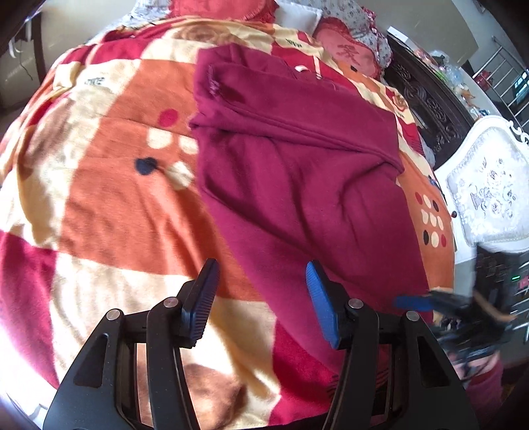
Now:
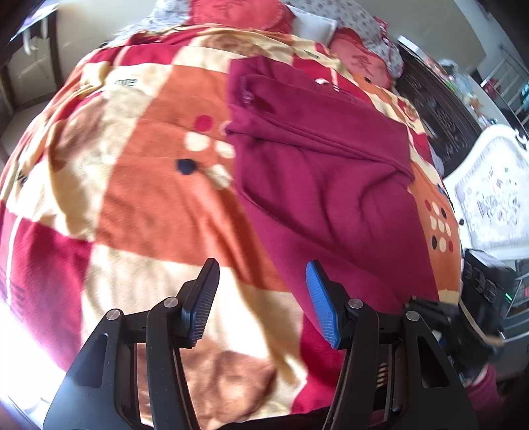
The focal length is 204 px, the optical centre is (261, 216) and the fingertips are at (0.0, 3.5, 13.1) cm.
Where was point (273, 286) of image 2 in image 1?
[239, 295]
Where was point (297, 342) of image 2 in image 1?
[268, 355]
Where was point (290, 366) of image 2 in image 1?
[261, 381]
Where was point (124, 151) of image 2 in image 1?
[86, 153]
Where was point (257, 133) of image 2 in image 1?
[223, 124]
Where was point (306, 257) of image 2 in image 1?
[280, 259]
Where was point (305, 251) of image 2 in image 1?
[278, 254]
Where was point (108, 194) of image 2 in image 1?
[70, 200]
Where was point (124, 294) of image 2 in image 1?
[87, 304]
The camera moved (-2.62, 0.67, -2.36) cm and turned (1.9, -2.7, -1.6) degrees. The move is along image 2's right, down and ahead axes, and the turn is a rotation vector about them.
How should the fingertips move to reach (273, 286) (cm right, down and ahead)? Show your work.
Same point in image 1: (239, 295)
Lens distortion: too large to triangulate
Depth by eye: about 20.1 cm
Right of the camera: about 1.2 cm
Down from the camera: about 7.3 cm
Offset = (right, down, depth) - fingertips = (1.2, 7.3, 20.1) - (0.0, 3.5, 13.1) = (1.2, 3.8, 7.0) cm
Between the fingers? no
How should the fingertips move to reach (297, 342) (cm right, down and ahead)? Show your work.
Same point in image 1: (268, 355)
Lens distortion: too large to triangulate
Depth by eye: about 18.0 cm
Right of the camera: about 3.6 cm
Down from the camera: about 13.1 cm
Offset = (right, down, depth) - fingertips = (3.6, 13.1, 18.0) - (0.0, 3.5, 13.1) = (3.6, 9.6, 4.9) cm
Between the fingers? no
